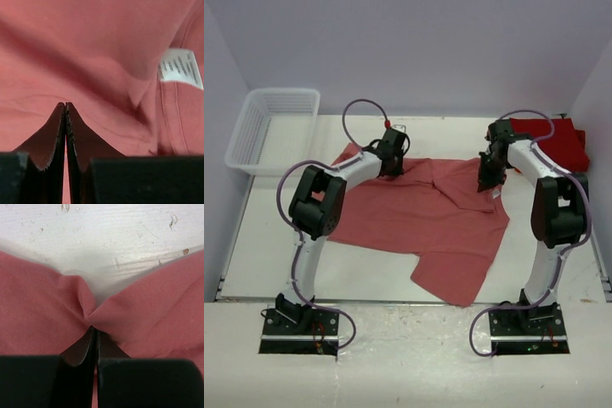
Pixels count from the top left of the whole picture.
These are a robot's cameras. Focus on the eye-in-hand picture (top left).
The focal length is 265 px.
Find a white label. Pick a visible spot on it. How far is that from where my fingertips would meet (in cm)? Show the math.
Where the fingertips would meet: at (66, 101), depth: about 14.9 cm
White label: at (180, 67), depth: about 16.5 cm
Ahead = object depth - fingertip depth = 16.5 - 14.9 = 1.6 cm
Right of the fingertips: about 7.2 cm
Down from the fingertips: about -1.9 cm
Distance = sqrt(ahead^2 + right^2 + down^2) = sqrt(1.6^2 + 7.2^2 + (-1.9)^2) = 7.6 cm
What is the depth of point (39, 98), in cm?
19.7
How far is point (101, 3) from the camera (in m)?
0.150
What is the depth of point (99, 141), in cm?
8.8
